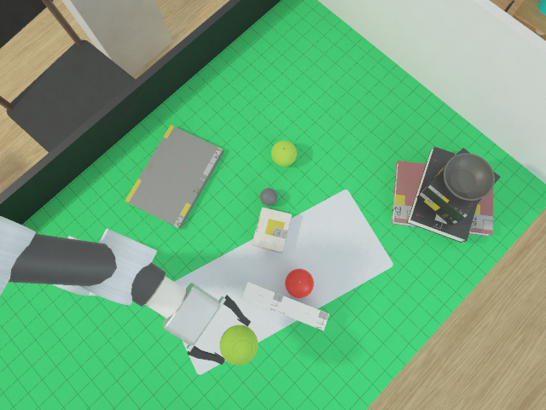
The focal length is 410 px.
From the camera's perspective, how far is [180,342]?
3.082ft

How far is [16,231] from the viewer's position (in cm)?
52.2

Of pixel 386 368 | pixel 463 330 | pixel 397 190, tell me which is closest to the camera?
pixel 386 368

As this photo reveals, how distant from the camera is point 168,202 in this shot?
1004mm

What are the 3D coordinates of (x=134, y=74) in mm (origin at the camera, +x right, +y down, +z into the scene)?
(-734, -689, 2192)

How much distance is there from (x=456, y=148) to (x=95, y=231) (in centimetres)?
91.6

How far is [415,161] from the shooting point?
3.367ft

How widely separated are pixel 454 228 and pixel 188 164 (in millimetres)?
641

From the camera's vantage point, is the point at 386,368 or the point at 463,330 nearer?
the point at 386,368

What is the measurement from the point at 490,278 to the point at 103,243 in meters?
1.75

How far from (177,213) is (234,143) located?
231 millimetres

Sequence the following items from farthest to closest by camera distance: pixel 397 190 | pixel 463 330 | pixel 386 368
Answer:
pixel 463 330, pixel 397 190, pixel 386 368

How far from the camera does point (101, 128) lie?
98.5 cm

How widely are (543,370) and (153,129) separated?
184.7 cm

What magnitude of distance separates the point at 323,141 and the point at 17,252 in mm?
724

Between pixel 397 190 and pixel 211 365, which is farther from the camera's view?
pixel 397 190

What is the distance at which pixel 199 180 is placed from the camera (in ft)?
3.33

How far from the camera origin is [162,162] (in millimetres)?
1030

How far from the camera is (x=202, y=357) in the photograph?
73.7 cm

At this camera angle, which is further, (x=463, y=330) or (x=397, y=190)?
(x=463, y=330)

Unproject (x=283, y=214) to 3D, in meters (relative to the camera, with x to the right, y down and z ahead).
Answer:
(0.025, 0.023, 0.975)

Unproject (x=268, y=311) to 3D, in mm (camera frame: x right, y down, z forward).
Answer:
(-11, 244, 949)

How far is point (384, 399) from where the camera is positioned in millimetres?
1756
